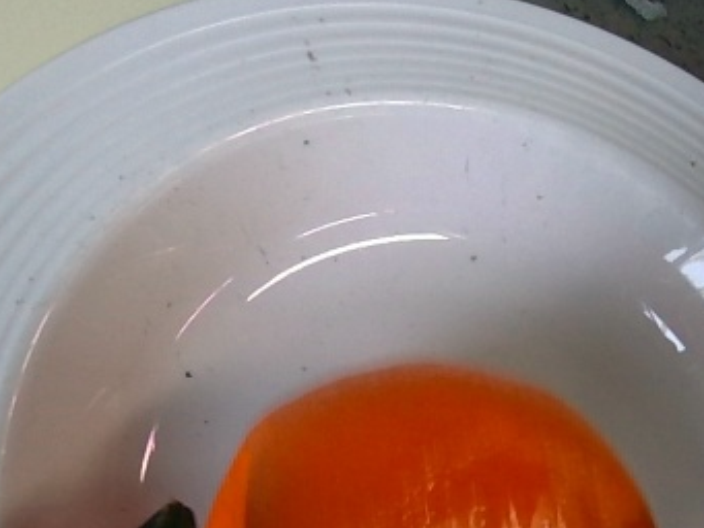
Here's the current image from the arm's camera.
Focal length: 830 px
Q: What distance is the spot at (124, 357) from the camera at? Answer in cm.
A: 15.0
Q: State how much farther from the camera the spot at (385, 7) is than the spot at (120, 149). Answer in cm.
A: 2.8
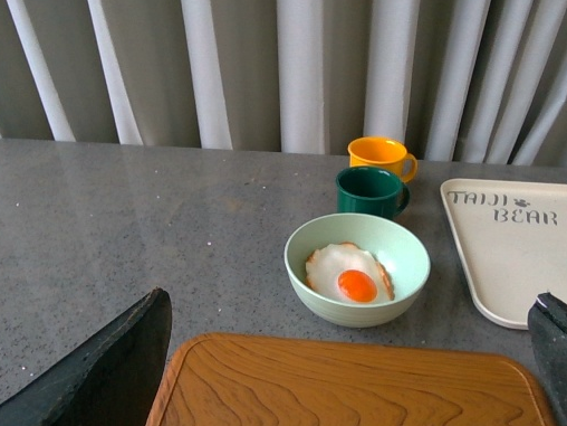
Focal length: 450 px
Q: What distance is the spot at (282, 36) from the camera at? Answer in cm.
A: 60.3
